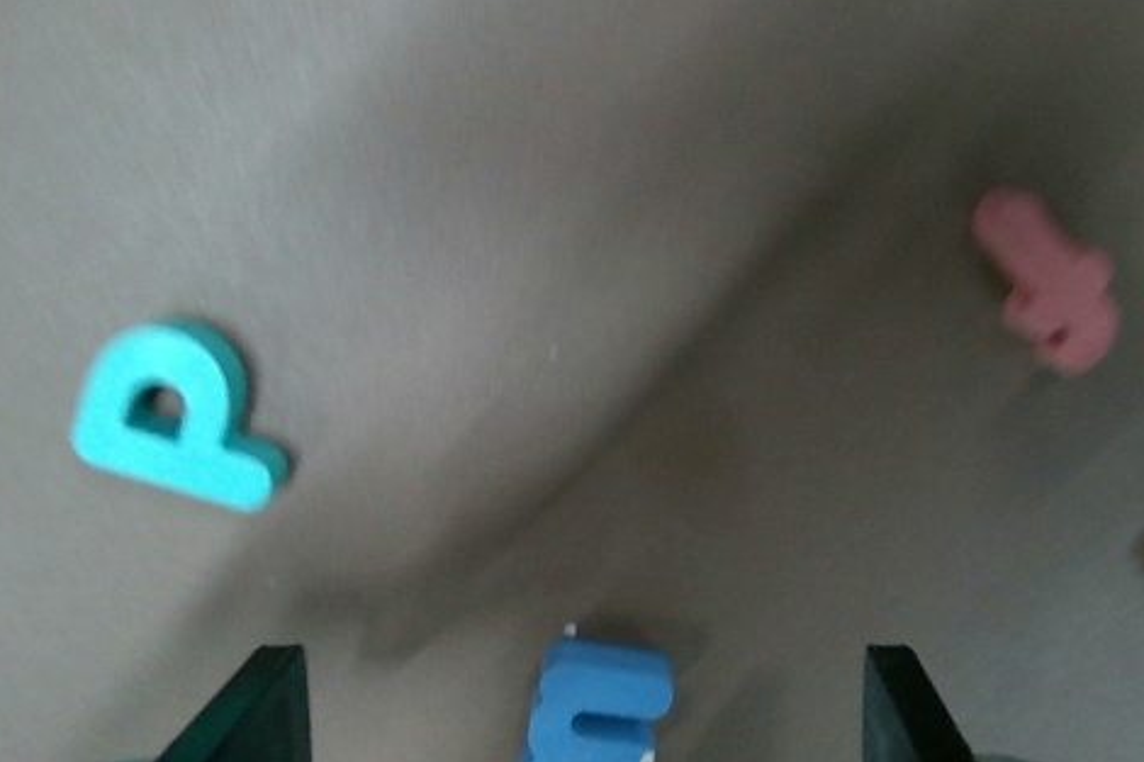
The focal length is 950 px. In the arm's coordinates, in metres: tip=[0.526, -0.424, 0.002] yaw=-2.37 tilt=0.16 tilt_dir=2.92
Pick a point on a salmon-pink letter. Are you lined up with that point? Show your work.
Salmon-pink letter: pixel (1050, 278)
Where the gripper would land: (588, 661)
Gap right in the picture ≈ 0.080 m
Gap up in the picture ≈ 0.065 m
Picture right, in the arm's axes = (cos(yaw), sin(yaw)) = (cos(-2.37), sin(-2.37)) = (-0.717, -0.697)
Picture up, in the arm's axes = (-sin(yaw), cos(yaw)) = (0.697, -0.717)
Move = gap right * picture right + gap up * picture up = 0.080 * (-0.717, -0.697) + 0.065 * (0.697, -0.717) = (-0.012, -0.102) m
New position = tip + move = (0.526, -0.424) + (-0.012, -0.102) = (0.514, -0.526) m
Distance to move = sqrt((-0.012)^2 + (-0.102)^2) = 0.103 m
Lined up (within 0.02 m)? 0.103 >= 0.02, so no
